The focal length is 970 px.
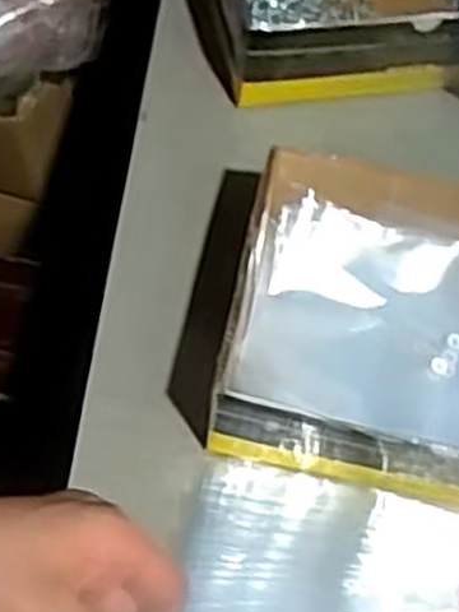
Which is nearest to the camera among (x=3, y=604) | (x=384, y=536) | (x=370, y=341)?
(x=3, y=604)

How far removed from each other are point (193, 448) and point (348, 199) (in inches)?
7.22

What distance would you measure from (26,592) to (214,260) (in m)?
0.304

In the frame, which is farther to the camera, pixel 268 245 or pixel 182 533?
pixel 268 245

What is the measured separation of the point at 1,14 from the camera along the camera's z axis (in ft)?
3.328

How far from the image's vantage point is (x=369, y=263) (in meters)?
0.605

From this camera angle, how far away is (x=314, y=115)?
70.6cm

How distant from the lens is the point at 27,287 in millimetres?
929

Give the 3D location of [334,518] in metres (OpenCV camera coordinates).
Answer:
(0.059, 0.118, 0.531)

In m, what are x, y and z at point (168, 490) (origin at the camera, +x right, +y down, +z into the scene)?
(-0.033, 0.102, 0.534)

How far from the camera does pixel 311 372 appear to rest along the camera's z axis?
0.567 meters

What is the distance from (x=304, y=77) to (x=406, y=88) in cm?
8.1

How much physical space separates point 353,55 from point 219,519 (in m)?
0.330

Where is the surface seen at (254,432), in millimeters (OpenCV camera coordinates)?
(14, 68, 516)

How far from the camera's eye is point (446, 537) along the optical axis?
52.8 centimetres

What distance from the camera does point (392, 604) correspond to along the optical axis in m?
0.500

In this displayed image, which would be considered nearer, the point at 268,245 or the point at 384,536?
the point at 384,536

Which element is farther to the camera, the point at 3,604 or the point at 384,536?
the point at 384,536

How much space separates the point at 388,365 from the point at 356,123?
0.688 feet

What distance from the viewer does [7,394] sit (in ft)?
2.861

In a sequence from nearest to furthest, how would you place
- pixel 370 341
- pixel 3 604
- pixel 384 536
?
1. pixel 3 604
2. pixel 384 536
3. pixel 370 341

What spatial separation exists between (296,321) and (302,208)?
2.94 inches

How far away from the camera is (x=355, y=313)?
0.594 metres
